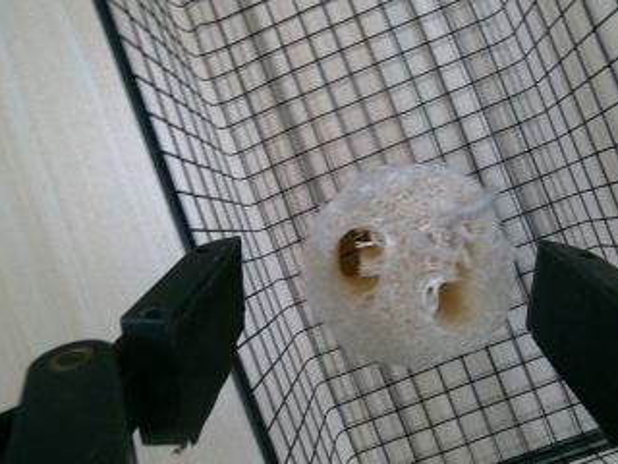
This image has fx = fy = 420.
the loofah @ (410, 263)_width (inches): 2.3
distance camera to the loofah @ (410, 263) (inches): 4.7
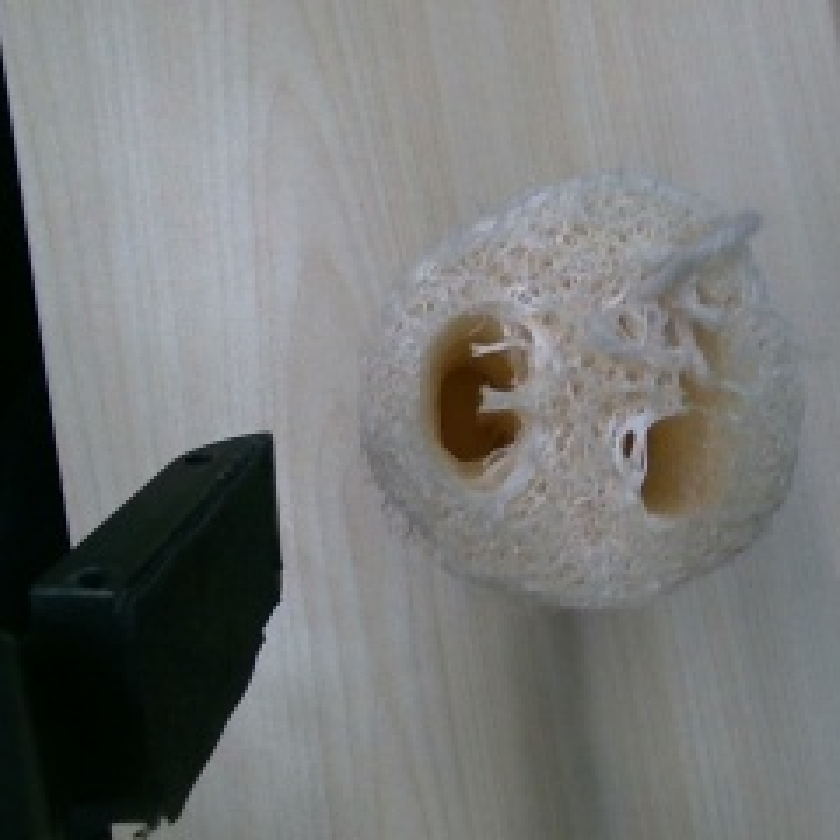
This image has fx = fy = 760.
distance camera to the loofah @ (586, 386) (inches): 4.2
